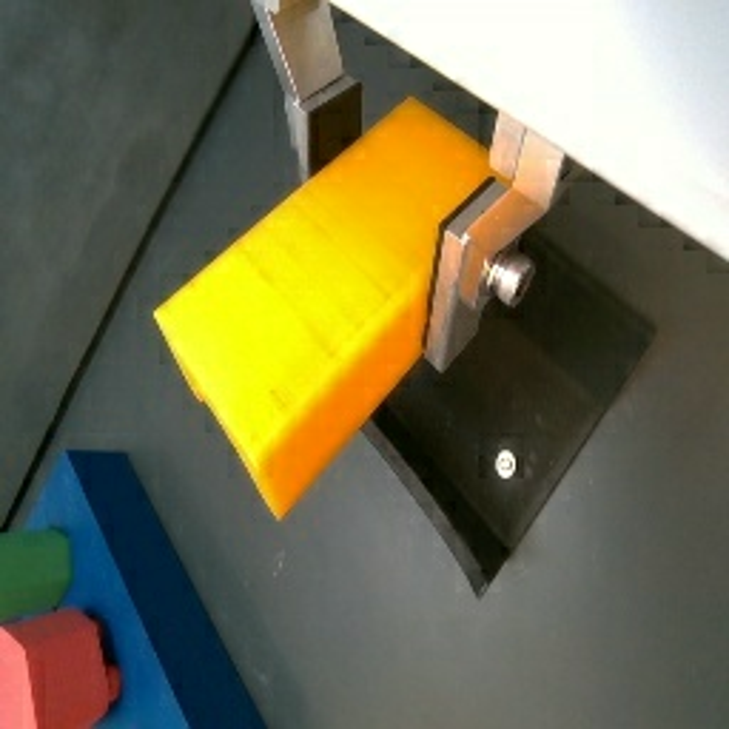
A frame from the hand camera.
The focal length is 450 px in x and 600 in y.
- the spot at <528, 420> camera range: 229 millimeters
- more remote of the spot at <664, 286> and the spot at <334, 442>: the spot at <664, 286>
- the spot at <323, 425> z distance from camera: 121 millimeters
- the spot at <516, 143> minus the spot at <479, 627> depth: -123 millimeters
